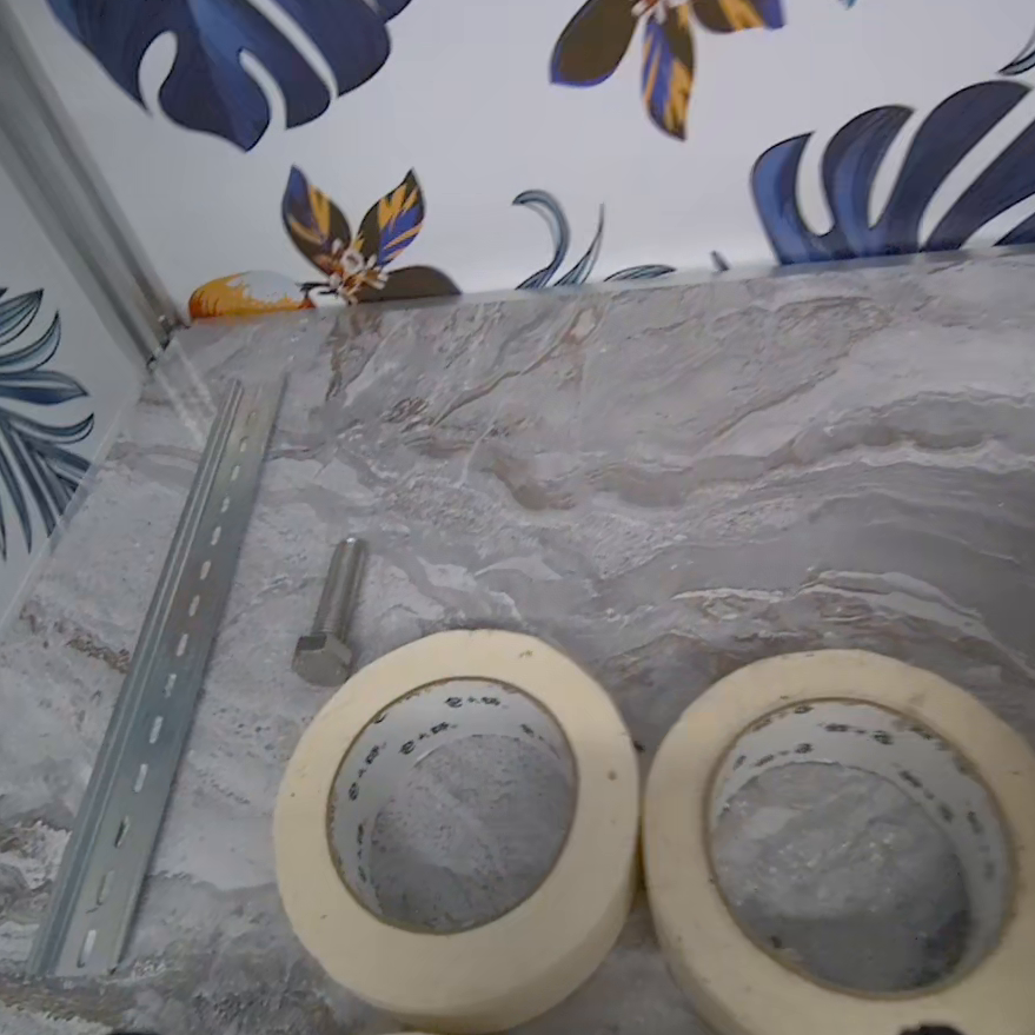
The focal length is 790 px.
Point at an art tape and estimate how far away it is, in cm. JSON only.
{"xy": [448, 687], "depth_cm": 27.1}
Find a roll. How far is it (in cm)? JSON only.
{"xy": [833, 707], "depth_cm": 24.1}
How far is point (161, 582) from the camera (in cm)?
36.9
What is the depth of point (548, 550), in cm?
34.4
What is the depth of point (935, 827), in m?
0.25
